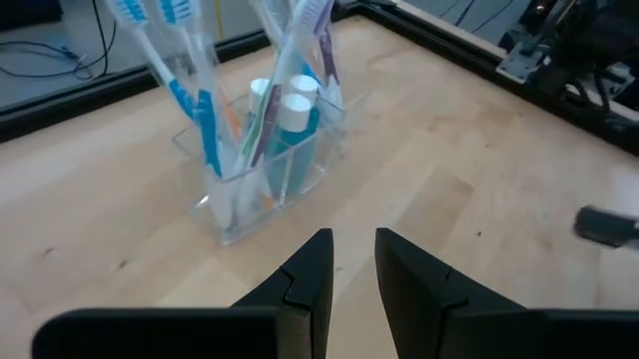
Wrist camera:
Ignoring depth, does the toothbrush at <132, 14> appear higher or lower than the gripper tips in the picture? higher
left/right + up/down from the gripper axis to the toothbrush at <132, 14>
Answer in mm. 115 millimeters left, then 82 millimeters up
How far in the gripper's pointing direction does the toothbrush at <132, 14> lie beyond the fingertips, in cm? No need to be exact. 10 centimeters
